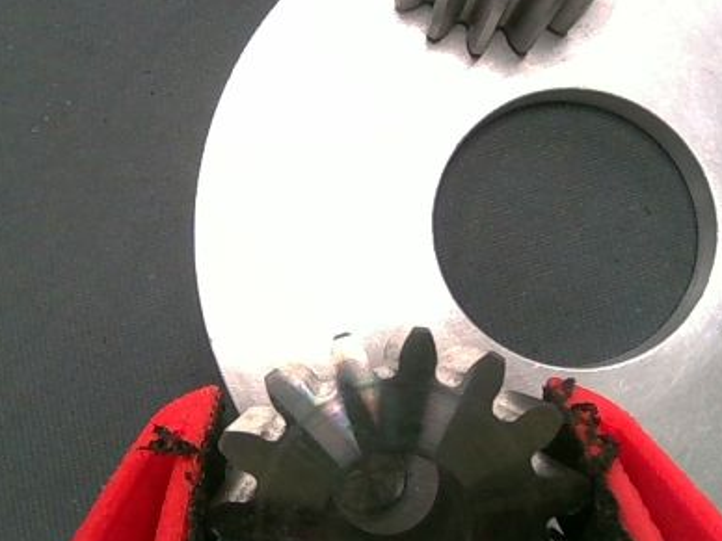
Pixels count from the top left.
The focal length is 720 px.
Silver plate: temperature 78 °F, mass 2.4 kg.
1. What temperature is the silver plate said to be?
The silver plate's temperature is 78 °F.
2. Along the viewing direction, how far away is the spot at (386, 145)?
approximately 133 mm
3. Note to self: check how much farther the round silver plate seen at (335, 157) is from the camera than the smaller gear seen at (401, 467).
approximately 51 mm
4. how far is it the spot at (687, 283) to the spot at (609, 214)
approximately 19 mm
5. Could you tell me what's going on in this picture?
Red gripper fingers are on either side of a dark metal gear above a shiny silver plate with a round hole, and part of another gear shows at the top.
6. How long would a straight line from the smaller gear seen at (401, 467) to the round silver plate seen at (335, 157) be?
approximately 67 mm
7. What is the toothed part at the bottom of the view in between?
Two red gripper fingers
